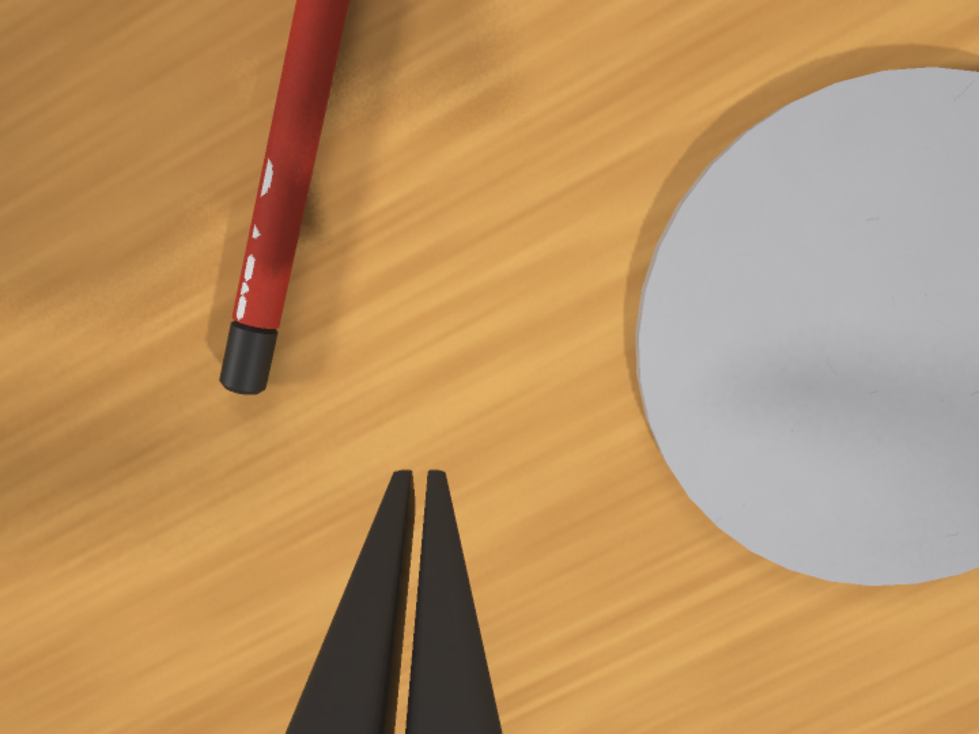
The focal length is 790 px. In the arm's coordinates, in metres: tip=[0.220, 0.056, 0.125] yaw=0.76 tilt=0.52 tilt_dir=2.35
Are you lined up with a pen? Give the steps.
Pen: at (283, 192)
Going straight down, the gripper lands at: (442, 420)
Offset right in the picture ≈ -0.025 m
Offset up in the picture ≈ 0.040 m
Picture right, in the arm's axes = (cos(yaw), sin(yaw)) = (cos(0.76), sin(0.76)) = (0.725, 0.689)
Picture up, in the arm's axes = (-sin(yaw), cos(yaw)) = (-0.689, 0.725)
Move = offset right × picture right + offset up × picture up = -0.025 × (0.725, 0.689) + 0.040 × (-0.689, 0.725) = (-0.046, 0.012) m
Target = tip + move = (0.220, 0.056) + (-0.046, 0.012) = (0.174, 0.068) m
Length of the move = √((-0.046)² + 0.012²) = 0.048 m
Lined up (within 0.02 m)? 0.048 ≥ 0.02, so no
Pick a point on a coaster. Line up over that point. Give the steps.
Coaster: at (830, 332)
Going straight down, the gripper lands at: (442, 420)
Offset right in the picture ≈ 0.067 m
Offset up in the picture ≈ 0.017 m
Picture right, in the arm's axes = (cos(yaw), sin(yaw)) = (cos(0.76), sin(0.76)) = (0.725, 0.689)
Picture up, in the arm's axes = (-sin(yaw), cos(yaw)) = (-0.689, 0.725)
Move = offset right × picture right + offset up × picture up = 0.067 × (0.725, 0.689) + 0.017 × (-0.689, 0.725) = (0.037, 0.058) m
Target = tip + move = (0.220, 0.056) + (0.037, 0.058) = (0.257, 0.114) m
Length of the move = √(0.037² + 0.058²) = 0.069 m
Lined up before the move (within 0.02 m)? 0.069 ≥ 0.02, so no
